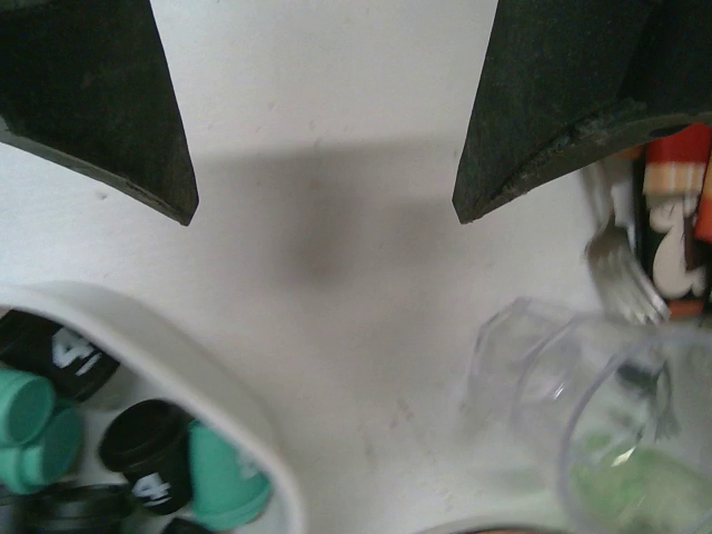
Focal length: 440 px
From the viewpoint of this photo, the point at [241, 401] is 18.8cm away.
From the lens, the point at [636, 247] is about 23.8cm away.
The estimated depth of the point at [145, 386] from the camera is 19.9cm.
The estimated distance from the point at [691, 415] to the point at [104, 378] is 25.5cm.
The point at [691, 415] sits 19.3cm from the camera.
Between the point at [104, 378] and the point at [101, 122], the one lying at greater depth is the point at [104, 378].
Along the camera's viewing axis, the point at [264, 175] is 19.6cm out.
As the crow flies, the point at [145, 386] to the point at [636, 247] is 26.3cm.
